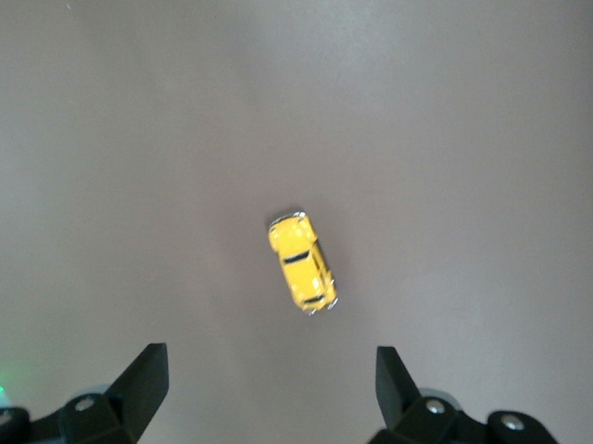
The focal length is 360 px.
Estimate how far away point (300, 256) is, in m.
0.368
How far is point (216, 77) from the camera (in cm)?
36.2
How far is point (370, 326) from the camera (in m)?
0.409
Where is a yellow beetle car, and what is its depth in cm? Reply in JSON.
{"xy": [291, 233], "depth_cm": 37.1}
